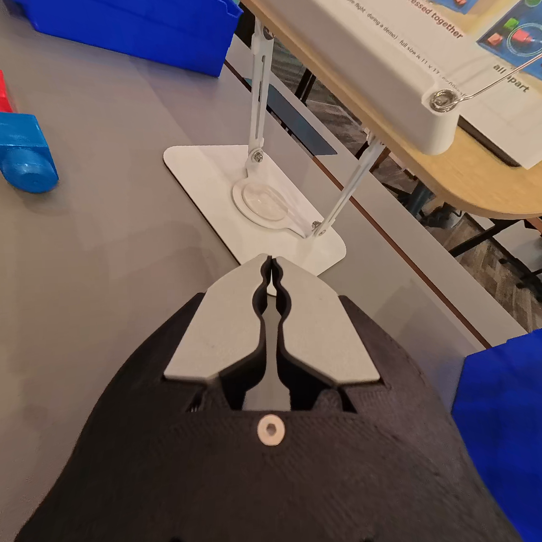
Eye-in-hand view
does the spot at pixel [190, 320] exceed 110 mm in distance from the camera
No.
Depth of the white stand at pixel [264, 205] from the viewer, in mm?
Depth: 280 mm.
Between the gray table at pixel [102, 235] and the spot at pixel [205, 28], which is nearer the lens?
The gray table at pixel [102, 235] sits closer.
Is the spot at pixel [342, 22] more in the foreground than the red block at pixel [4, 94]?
Yes.
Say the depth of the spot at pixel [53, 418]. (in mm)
It's about 122 mm away.
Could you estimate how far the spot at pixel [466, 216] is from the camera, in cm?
365 cm.
